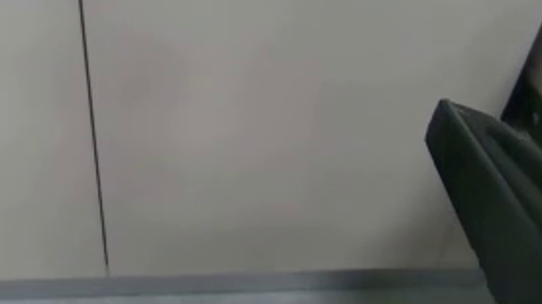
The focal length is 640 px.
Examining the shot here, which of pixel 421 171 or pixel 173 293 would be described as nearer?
pixel 421 171

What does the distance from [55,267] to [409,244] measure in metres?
0.378

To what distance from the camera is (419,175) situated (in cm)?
65.0

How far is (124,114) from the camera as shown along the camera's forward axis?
537mm

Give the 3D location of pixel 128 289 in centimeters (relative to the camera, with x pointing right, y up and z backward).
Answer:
(-18.1, -17.4, -80.1)

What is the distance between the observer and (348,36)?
523 mm

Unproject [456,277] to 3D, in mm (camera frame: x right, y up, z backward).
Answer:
(224, -156, -859)

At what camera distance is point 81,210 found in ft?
2.004

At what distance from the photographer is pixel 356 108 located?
0.577 metres

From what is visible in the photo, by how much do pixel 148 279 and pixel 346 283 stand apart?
25.1 cm

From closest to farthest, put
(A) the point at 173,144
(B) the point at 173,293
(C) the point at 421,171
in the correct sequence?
(A) the point at 173,144, (C) the point at 421,171, (B) the point at 173,293

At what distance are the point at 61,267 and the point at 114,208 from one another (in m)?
0.111

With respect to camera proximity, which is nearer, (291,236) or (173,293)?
(291,236)

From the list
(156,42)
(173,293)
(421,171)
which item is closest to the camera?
(156,42)

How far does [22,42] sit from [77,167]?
0.465ft

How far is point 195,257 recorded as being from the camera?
2.259 feet

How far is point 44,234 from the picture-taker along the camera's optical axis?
62.5cm

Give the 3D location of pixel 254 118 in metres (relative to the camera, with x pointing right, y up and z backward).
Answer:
(-0.017, 0.029, -0.564)

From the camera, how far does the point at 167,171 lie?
59.3cm

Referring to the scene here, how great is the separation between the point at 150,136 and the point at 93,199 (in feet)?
0.322

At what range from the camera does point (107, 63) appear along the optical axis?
497mm

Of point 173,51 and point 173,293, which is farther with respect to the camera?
point 173,293

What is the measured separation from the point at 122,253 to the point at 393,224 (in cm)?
28.2
